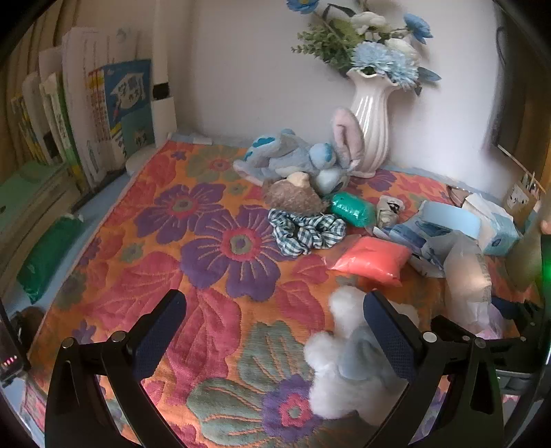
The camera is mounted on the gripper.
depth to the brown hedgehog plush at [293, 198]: 0.19 meters.
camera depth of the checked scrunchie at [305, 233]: 0.18 meters.
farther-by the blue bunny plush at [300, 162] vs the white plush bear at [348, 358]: 0.09 meters.
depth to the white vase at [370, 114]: 0.25 meters.
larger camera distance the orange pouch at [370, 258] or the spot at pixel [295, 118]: The spot at pixel [295, 118].
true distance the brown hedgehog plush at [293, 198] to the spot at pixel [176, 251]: 0.12 meters.
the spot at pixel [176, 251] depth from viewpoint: 0.18 meters.
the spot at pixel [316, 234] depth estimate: 0.18 meters.
